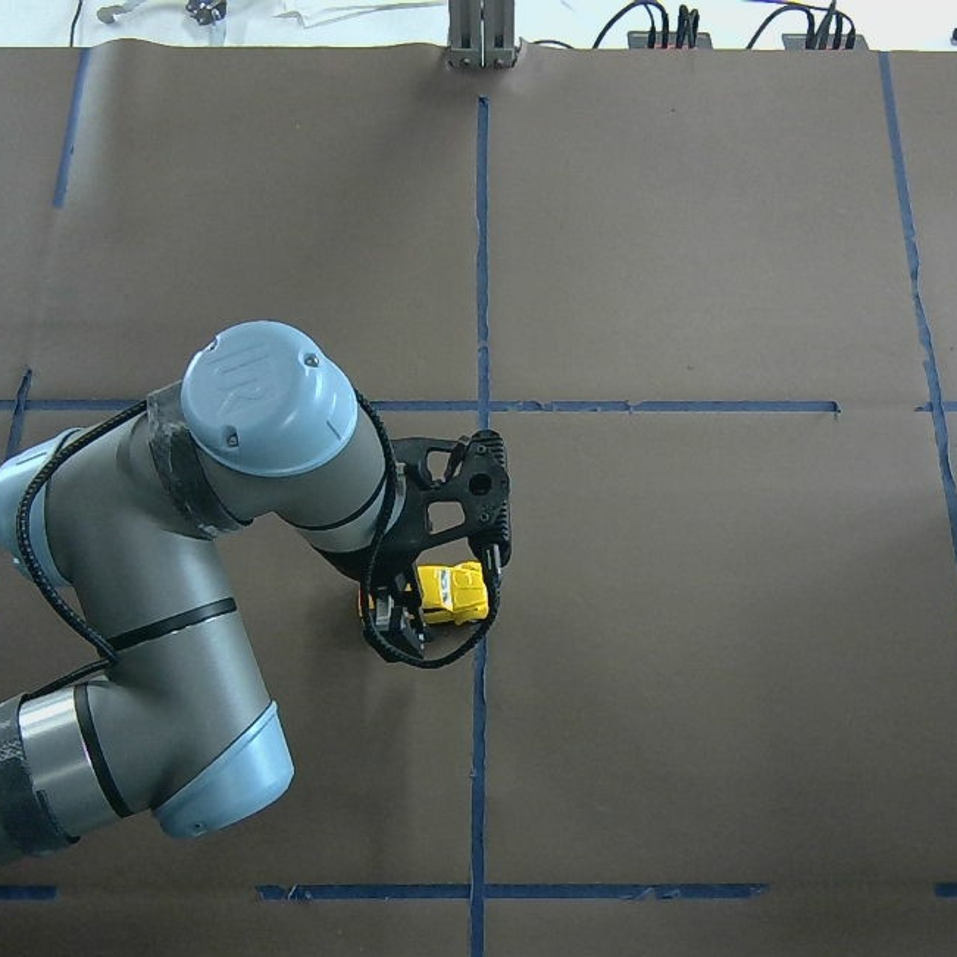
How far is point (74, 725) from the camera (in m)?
0.51
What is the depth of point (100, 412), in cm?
89.3
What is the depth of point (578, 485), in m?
0.87
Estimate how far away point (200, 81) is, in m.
1.02
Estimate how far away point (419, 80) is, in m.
1.02
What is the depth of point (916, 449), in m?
0.89
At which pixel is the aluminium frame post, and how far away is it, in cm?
(481, 34), 99.0 cm
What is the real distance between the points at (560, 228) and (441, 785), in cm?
52.3
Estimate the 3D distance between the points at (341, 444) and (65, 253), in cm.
56.7
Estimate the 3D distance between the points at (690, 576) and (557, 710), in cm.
15.7
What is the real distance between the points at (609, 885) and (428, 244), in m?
0.58
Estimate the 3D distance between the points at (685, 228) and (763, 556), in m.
0.33
